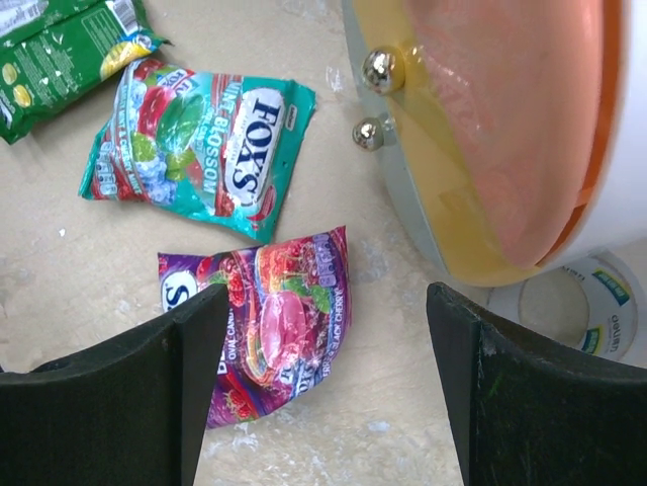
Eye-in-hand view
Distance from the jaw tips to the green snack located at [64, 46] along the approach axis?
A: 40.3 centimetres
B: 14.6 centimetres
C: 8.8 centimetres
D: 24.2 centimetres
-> D
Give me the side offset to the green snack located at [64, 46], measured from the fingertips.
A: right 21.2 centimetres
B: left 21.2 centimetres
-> B
